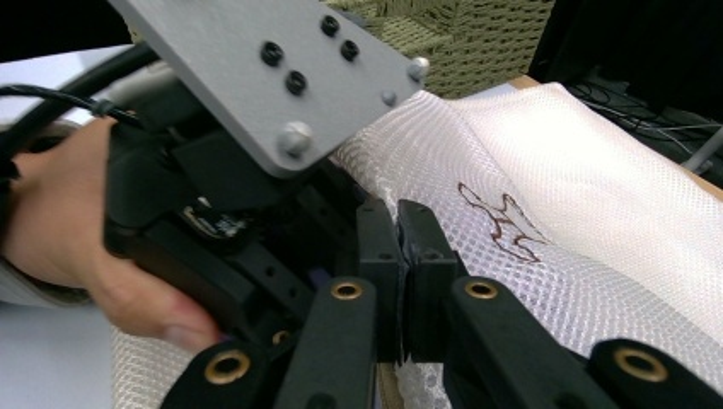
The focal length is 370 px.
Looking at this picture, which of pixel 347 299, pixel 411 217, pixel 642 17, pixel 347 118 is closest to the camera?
pixel 347 118

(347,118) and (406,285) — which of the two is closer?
(347,118)

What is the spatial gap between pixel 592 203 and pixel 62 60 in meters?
0.508

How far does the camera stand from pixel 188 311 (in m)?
0.085

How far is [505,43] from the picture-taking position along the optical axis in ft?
1.219

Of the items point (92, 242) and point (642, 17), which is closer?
point (92, 242)

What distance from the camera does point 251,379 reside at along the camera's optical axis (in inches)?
2.59

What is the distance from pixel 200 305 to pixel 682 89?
6.248ft

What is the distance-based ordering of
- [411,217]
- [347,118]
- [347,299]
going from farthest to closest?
[411,217], [347,299], [347,118]

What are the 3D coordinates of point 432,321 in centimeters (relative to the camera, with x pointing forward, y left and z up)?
(9.8, -1.9, -3.1)

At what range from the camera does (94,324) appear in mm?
209

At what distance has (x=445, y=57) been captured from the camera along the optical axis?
337mm

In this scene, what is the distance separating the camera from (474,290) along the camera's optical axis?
8.9 cm

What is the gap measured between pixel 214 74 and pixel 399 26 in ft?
1.619

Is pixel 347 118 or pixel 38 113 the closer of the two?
pixel 347 118

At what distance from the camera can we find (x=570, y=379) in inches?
2.41

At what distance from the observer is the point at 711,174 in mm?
1304

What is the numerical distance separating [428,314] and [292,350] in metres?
0.037

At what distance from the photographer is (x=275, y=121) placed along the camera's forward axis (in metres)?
0.054

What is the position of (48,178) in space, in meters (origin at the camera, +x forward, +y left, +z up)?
(0.101, 0.086, 0.007)

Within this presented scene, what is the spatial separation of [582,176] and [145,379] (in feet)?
1.048

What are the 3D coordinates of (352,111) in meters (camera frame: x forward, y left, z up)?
(0.064, 0.002, 0.016)

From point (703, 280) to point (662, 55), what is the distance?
5.312 ft
